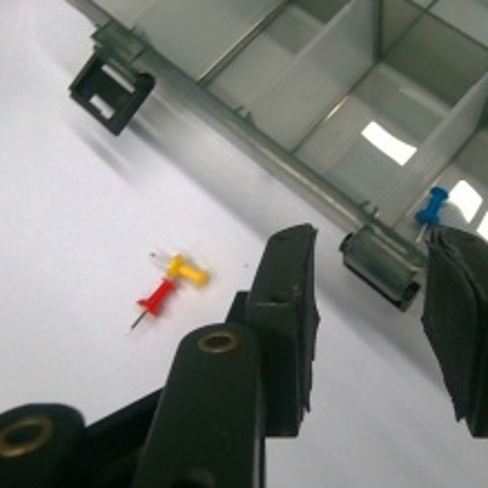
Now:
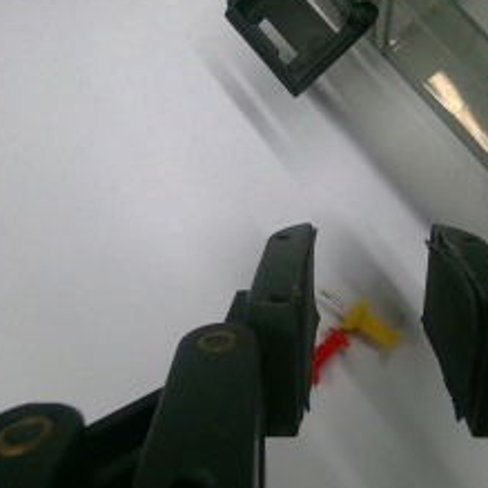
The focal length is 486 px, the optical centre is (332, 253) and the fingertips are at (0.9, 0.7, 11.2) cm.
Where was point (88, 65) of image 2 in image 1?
out of view
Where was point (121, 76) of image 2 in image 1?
[18, 148]
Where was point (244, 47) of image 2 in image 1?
[85, 114]
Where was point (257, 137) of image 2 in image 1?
[112, 171]
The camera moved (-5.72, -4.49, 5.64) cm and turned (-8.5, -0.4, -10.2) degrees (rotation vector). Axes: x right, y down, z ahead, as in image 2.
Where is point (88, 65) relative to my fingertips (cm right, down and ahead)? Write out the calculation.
Same point in image 1: out of view, so can't triangulate
Depth by eye ≈ 13.3 cm
Right of the camera = (x - centre x) * depth / focal length = (88 - 332) * 13.3 / 486 = -6.7 cm
Down from the camera = (y - centre y) * depth / focal length = (65 - 253) * 13.3 / 486 = -5.1 cm
Offset = (right, down, depth) - fingertips = (-6.7, -5.1, 13.3) - (0.9, 0.7, 11.2) = (-7.6, -5.8, 2.1) cm
Would the fingertips close on that exact spot? no
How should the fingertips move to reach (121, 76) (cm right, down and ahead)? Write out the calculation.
Same point in image 1: (18, 148)
Lens distortion: small
With the camera's turn undone = (18, 148) rotated by (8.5, 0.4, 10.2) degrees = (37, 13)
Disparity in x = 37 - 121 = -84 px
Pixels from centre = 37 - 332 = -295 px
Depth = (focal length * move right - pixels from centre * move ahead) / disparity = (486 * (-5.72) - (-295) * 5.64) / (-84) = (-2779.92 - (-1663.8)) / (-84) = -1116.12 / (-84) = 13.3 cm
Right of the camera = (x - centre x) * depth / focal length = (121 - 332) * 13.3 / 486 = -5.8 cm
Down from the camera = (y - centre y) * depth / focal length = (76 - 253) * 13.3 / 486 = -4.8 cm
Offset = (right, down, depth) - fingertips = (-5.8, -4.8, 13.3) - (0.9, 0.7, 11.2) = (-6.7, -5.5, 2.1) cm
Would the fingertips close on that exact spot? no
